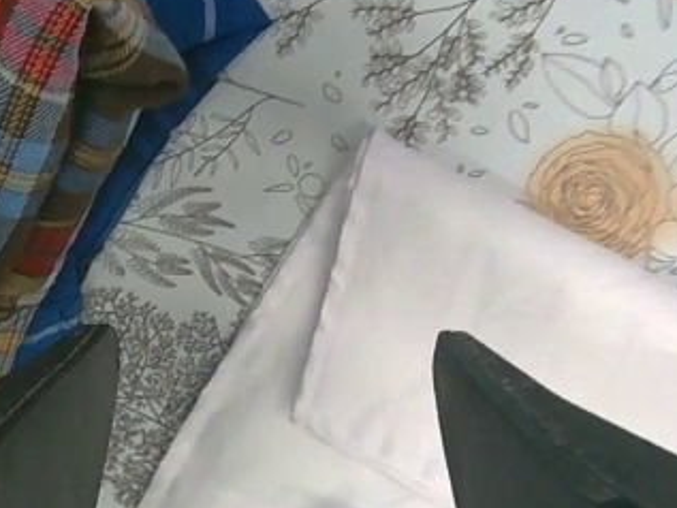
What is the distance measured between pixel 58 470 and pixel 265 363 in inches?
6.25

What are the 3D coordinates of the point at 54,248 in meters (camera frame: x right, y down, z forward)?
(-0.076, -0.001, 0.220)

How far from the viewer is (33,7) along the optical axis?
0.162 metres

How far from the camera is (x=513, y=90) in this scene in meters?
0.248

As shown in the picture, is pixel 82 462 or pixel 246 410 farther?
pixel 246 410

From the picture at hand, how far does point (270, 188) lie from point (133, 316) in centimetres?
6.6

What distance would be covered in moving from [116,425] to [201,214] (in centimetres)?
8.3

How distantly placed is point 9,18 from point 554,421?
5.11 inches

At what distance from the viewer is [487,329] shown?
25.6 centimetres

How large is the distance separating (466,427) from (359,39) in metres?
0.154

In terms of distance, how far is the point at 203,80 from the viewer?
0.247 meters

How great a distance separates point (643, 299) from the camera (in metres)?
0.246

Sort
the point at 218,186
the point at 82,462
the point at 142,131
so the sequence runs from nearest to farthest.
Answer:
the point at 82,462
the point at 142,131
the point at 218,186

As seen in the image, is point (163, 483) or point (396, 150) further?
point (163, 483)

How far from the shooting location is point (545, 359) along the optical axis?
0.832 ft

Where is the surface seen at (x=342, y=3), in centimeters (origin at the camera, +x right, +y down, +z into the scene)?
(0.1, -7.5, 25.1)

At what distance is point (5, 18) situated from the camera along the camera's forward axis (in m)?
0.165

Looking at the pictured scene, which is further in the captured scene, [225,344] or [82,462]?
[225,344]

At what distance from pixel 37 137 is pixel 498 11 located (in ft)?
0.453

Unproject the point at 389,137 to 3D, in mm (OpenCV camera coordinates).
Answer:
(15, -35, 252)

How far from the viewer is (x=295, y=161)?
0.262 m

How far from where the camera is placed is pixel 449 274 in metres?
0.257

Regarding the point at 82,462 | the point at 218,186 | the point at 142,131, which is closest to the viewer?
the point at 82,462
